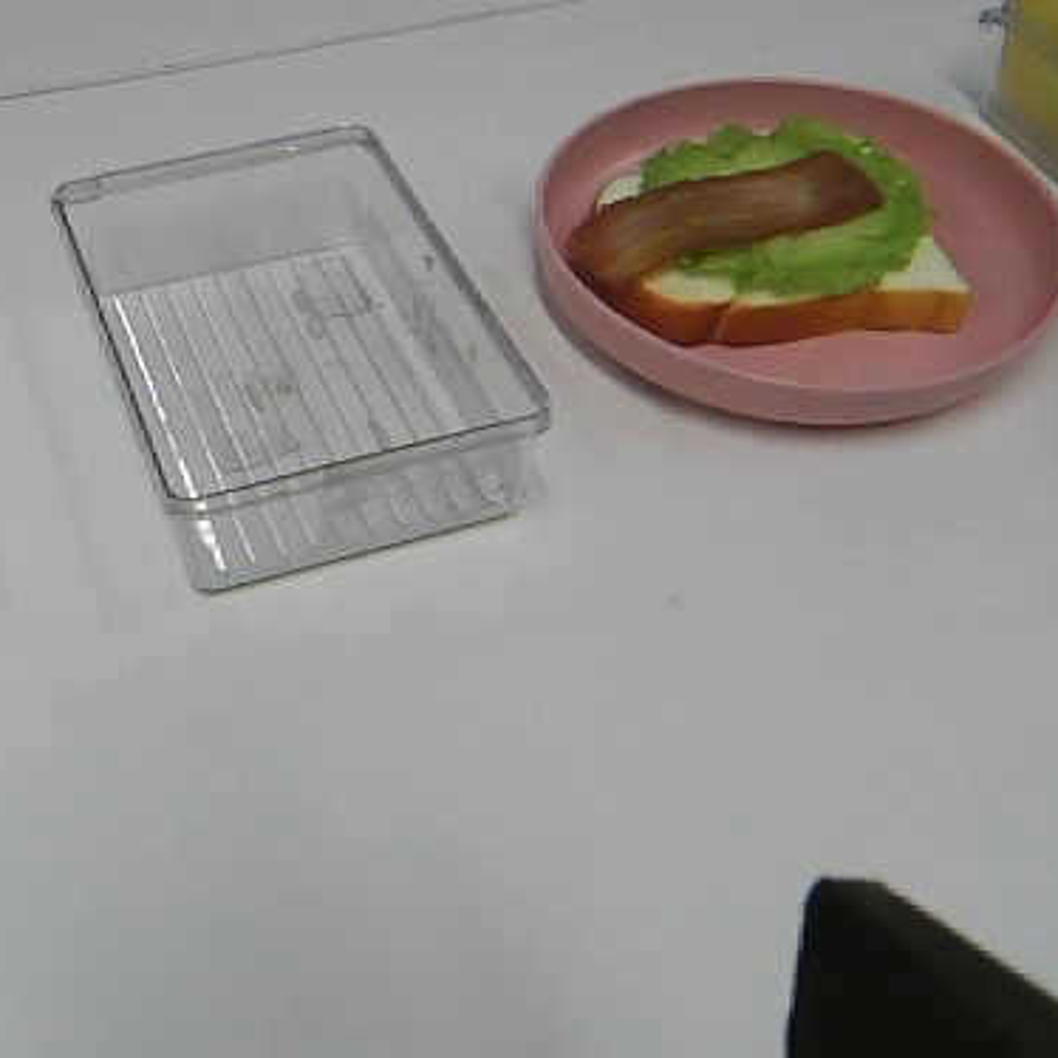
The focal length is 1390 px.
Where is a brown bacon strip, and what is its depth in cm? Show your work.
Pixel: (632, 239)
Endpoints: (566, 259), (861, 171)
Apparent span = √((861 − 566)² + (259 − 171)²) = 308 px
Real span ≈ 12.6 cm
Distance = focal length × real span / apparent span = 1390 × 12.6 / 308 = 56.9 cm
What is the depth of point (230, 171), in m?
0.561
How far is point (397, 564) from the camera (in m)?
0.483
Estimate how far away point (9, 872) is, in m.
0.404
